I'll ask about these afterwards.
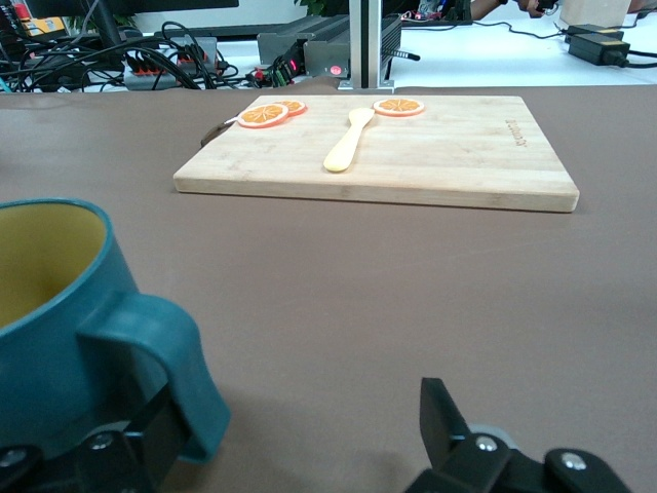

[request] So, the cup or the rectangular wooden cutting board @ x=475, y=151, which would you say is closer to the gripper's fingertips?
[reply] The cup
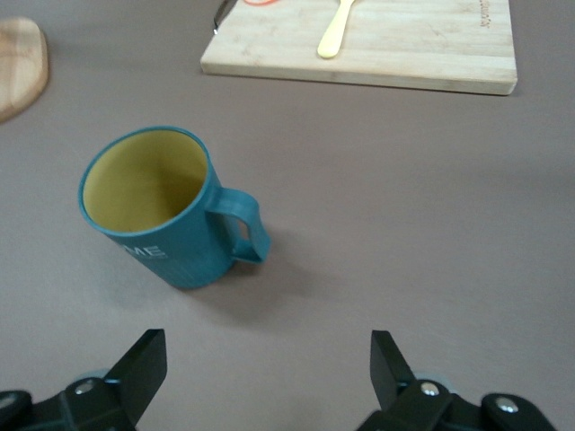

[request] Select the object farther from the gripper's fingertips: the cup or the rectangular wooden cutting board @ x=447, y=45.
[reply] The rectangular wooden cutting board
